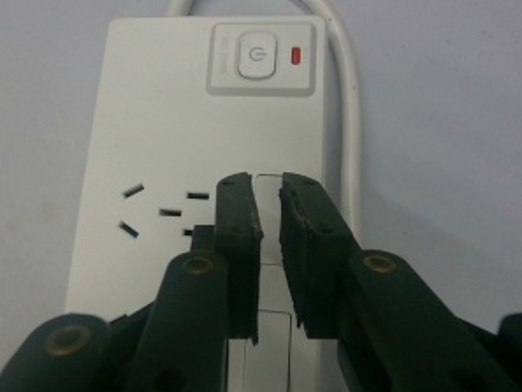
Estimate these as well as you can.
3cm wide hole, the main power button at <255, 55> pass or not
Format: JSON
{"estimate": true}
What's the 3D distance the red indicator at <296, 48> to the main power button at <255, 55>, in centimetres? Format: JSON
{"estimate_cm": 1.4}
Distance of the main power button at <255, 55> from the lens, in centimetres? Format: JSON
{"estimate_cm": 13.6}
